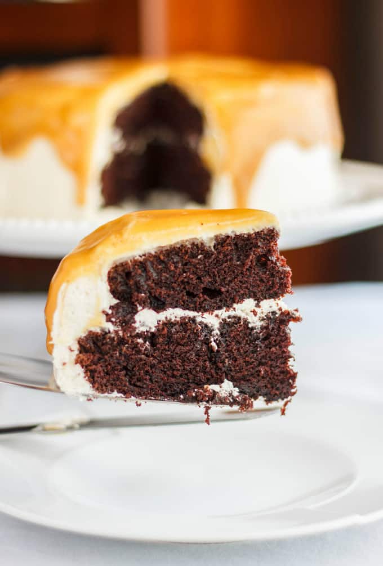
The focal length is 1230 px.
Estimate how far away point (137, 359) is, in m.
0.520
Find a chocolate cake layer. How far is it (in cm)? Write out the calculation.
Position in the image: (193, 360)
Endpoints: (76, 362), (289, 358)
Size in pixels = √((289 - 76)² + (362 - 358)²) = 213 px
True size ≈ 9.1 cm
Distance = focal length · true size / size in pixels = 1230 · 9.1 / 213 = 52.5 cm
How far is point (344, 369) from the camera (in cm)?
56.7
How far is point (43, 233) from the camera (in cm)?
60.8
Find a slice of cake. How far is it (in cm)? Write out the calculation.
Position in the image: (174, 310)
Endpoints: (45, 315), (295, 310)
Size in pixels = √((295 - 45)² + (315 - 310)²) = 250 px
True size ≈ 10.4 cm
Distance = focal length · true size / size in pixels = 1230 · 10.4 / 250 = 51.2 cm
